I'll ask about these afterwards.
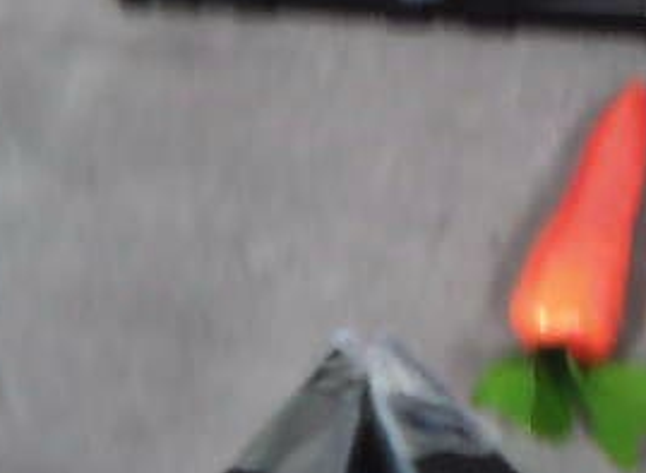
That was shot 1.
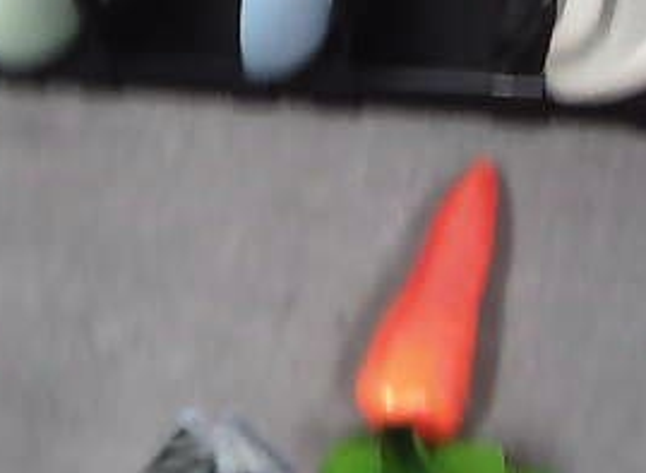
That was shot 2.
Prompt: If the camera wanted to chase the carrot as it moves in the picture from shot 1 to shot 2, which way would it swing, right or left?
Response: left

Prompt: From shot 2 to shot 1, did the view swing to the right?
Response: no

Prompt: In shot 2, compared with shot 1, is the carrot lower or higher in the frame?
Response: lower

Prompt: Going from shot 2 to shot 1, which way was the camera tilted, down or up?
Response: down

